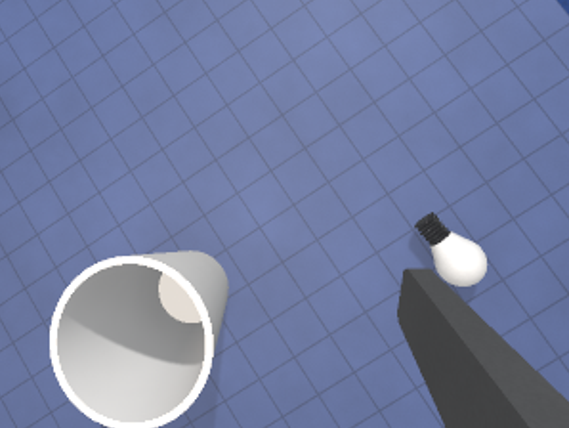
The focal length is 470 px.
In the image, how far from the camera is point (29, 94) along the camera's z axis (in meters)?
0.296

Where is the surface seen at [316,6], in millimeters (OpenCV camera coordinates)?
(20, -133, 290)

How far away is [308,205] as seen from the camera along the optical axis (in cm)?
29.5

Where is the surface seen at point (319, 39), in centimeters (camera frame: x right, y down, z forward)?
(2.2, -11.2, 29.1)

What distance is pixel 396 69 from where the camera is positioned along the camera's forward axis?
291 millimetres

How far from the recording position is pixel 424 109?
29.2 centimetres

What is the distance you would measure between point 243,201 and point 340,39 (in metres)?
0.120

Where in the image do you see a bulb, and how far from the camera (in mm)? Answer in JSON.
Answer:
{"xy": [453, 253], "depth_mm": 271}

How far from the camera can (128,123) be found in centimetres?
29.5

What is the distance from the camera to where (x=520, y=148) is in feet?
0.956

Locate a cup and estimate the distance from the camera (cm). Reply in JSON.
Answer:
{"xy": [138, 337], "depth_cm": 25.0}

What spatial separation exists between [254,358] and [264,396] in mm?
23

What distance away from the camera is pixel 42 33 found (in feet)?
0.966

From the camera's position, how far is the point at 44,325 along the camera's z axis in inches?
11.86
